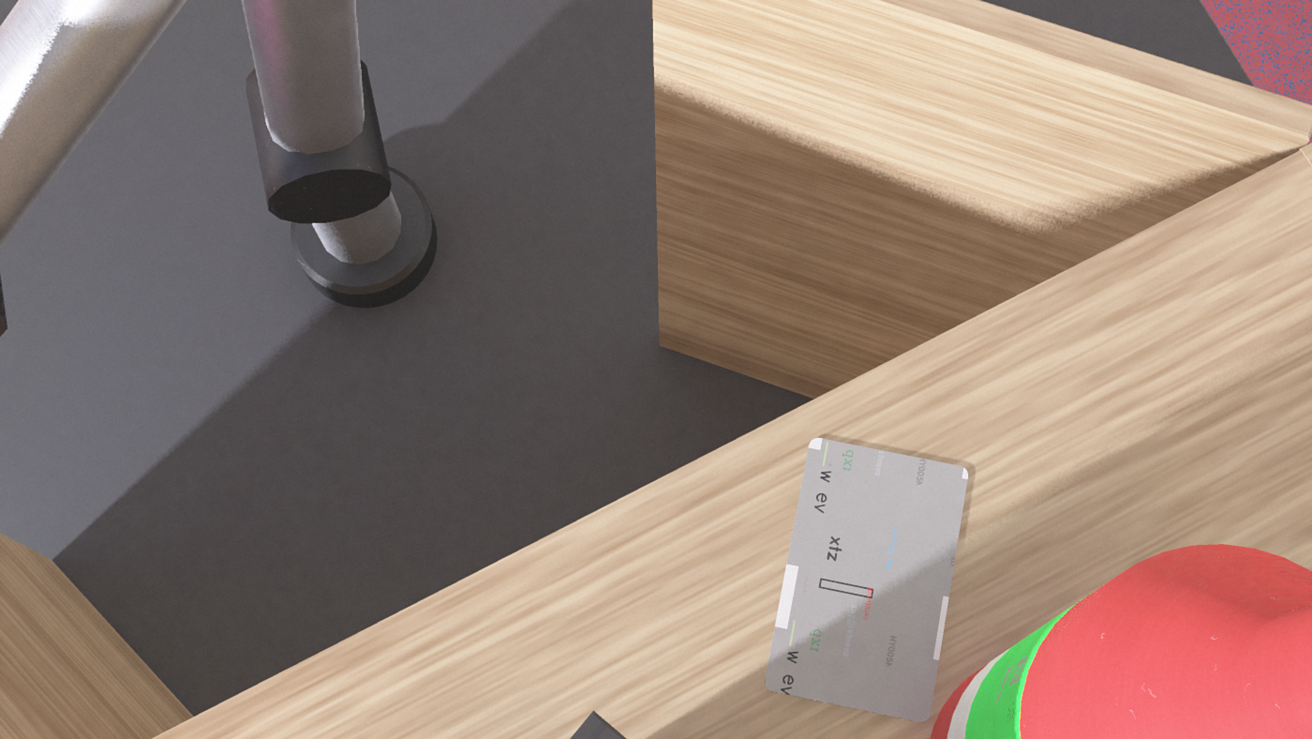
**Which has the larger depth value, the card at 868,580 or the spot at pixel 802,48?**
the spot at pixel 802,48

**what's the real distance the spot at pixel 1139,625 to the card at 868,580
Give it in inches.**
8.4 inches

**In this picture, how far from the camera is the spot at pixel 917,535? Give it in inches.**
22.0 inches

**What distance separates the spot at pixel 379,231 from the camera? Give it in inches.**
41.9 inches

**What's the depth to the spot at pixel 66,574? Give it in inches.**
42.4 inches

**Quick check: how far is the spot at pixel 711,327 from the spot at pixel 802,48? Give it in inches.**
15.2 inches

